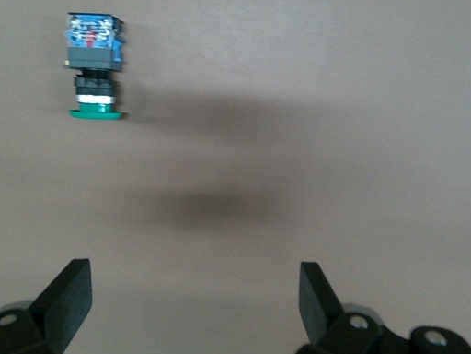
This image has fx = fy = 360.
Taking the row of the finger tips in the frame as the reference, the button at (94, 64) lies above it.
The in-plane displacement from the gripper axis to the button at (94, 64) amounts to 83 mm to the left and 103 mm up.
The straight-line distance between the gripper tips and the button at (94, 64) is 173 mm.
